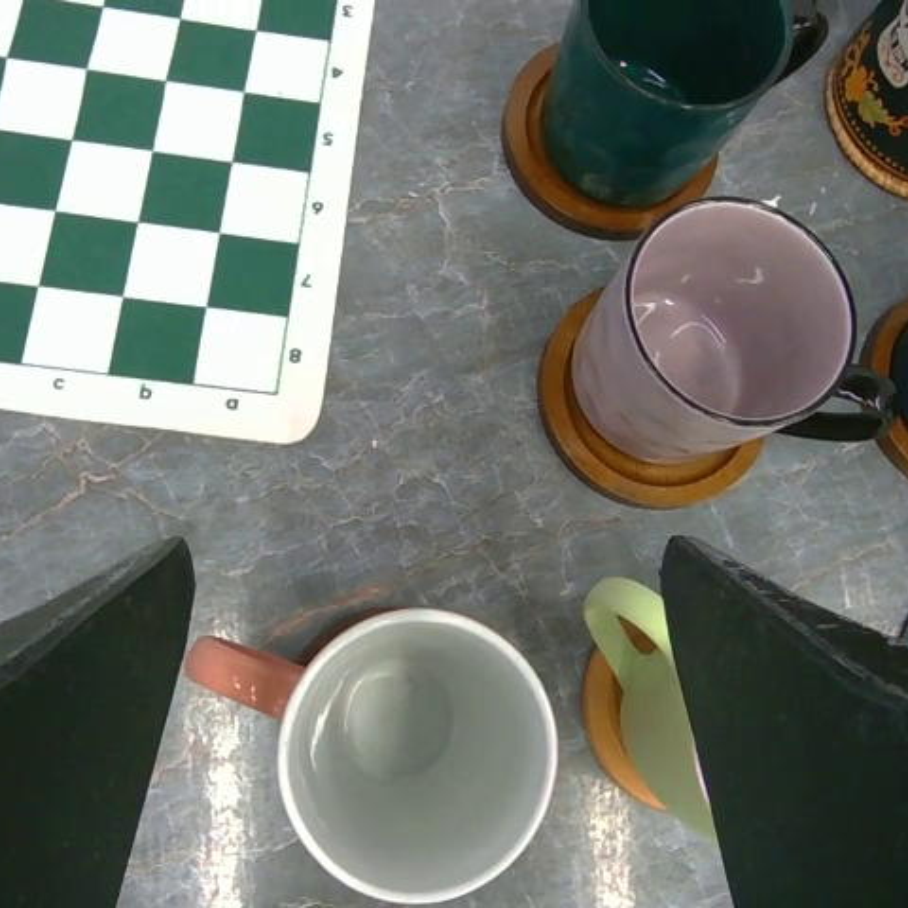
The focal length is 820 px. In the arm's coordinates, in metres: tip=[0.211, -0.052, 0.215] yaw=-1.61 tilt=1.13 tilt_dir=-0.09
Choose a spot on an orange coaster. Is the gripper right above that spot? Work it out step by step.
Orange coaster: pixel (598, 695)
Spot straight below the gripper: (395, 599)
Offset right in the image ≈ 0.092 m
Offset up in the image ≈ -0.032 m
Image right, in the arm's axes = (cos(yaw), sin(yaw)) = (cos(-1.61), sin(-1.61)) = (-0.039, -0.999)
Image up, in the arm's axes = (-sin(yaw), cos(yaw)) = (0.999, -0.039)
Move = offset right × image right + offset up × image up = 0.092 × (-0.039, -0.999) + (-0.032) × (0.999, -0.039) = (-0.036, -0.091) m
Goal = tip + move = (0.211, -0.052) + (-0.036, -0.091) = (0.175, -0.143) m
Distance to move = √((-0.036)² + (-0.091)²) = 0.098 m
Lined up (within 0.02 m)? 0.098 ≥ 0.02, so no
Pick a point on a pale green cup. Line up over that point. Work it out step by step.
Pale green cup: pixel (661, 746)
Spot straight below the gripper: (395, 599)
Offset right in the image ≈ 0.091 m
Offset up in the image ≈ -0.046 m
Image right, in the arm's axes = (cos(yaw), sin(yaw)) = (cos(-1.61), sin(-1.61)) = (-0.039, -0.999)
Image up, in the arm's axes = (-sin(yaw), cos(yaw)) = (0.999, -0.039)
Move = offset right × image right + offset up × image up = 0.091 × (-0.039, -0.999) + (-0.046) × (0.999, -0.039) = (-0.050, -0.089) m
Goal = tip + move = (0.211, -0.052) + (-0.050, -0.089) = (0.161, -0.141) m
Distance to move = √((-0.050)² + (-0.089)²) = 0.102 m
Lined up already (within 0.02 m)? 0.102 ≥ 0.02, so no
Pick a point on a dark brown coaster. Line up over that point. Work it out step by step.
Dark brown coaster: pixel (610, 222)
Spot straight below the gripper: (395, 599)
Offset right in the image ≈ 0.108 m
Offset up in the image ≈ 0.186 m
Image right, in the arm's axes = (cos(yaw), sin(yaw)) = (cos(-1.61), sin(-1.61)) = (-0.039, -0.999)
Image up, in the arm's axes = (-sin(yaw), cos(yaw)) = (0.999, -0.039)
Move = offset right × image right + offset up × image up = 0.108 × (-0.039, -0.999) + 0.186 × (0.999, -0.039) = (0.182, -0.115) m
Goal = tip + move = (0.211, -0.052) + (0.182, -0.115) = (0.393, -0.167) m
Distance to move = √(0.182² + (-0.115)²) = 0.215 m
Lined up already (within 0.02 m)? 0.215 ≥ 0.02, so no
